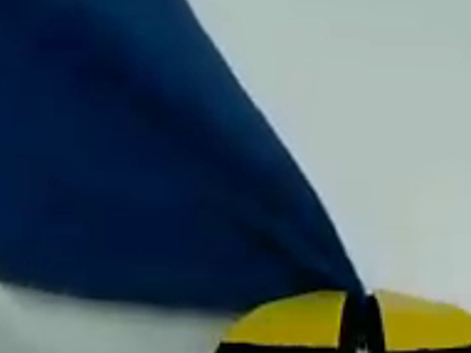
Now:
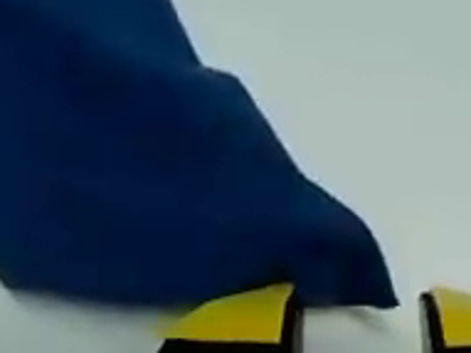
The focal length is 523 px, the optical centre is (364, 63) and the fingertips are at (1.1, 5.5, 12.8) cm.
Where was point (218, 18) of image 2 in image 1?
out of view
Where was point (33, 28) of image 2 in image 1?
[32, 7]
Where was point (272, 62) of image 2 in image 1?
[281, 36]
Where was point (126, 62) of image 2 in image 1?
[128, 49]
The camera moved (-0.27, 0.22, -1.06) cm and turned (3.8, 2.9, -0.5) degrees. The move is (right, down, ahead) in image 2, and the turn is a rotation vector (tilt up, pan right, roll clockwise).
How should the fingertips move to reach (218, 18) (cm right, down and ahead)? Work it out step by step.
In image 1: out of view, so can't triangulate
Estimated depth ≈ 16.6 cm
Right of the camera ≈ -4.8 cm
Down from the camera ≈ -1.5 cm
From the fingertips = (right, down, depth) - fingertips = (-4.8, -1.5, 16.6) - (1.1, 5.5, 12.8) = (-5.9, -7.0, 3.8) cm
If I closed now, would that point be between the fingertips? no
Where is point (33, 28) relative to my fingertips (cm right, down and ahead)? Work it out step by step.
In image 1: (32, 7)
Lens distortion: significant, but it mostly cancels in the depth
Corrected for the turn = (32, 7) rotated by (-3.8, -2.9, 0.5) degrees = (-4, 37)
Shift in x = -4 - 33 = -37 px
Pixels from centre = -4 - 364 = -368 px
Depth = (focal length × move right - pixels from centre × move ahead) / shift = (523 × (-0.27) - (-368) × (-1.06)) / (-37) = (-141.21 - 390.08) / (-37) = -531.29 / (-37) = 14.4 cm
Right of the camera ≈ -10.7 cm
Down from the camera ≈ -1.1 cm
From the fingertips = (right, down, depth) - fingertips = (-10.7, -1.1, 14.4) - (1.1, 5.5, 12.8) = (-11.8, -6.6, 1.6) cm
If I closed now, would that point be between the fingertips? no
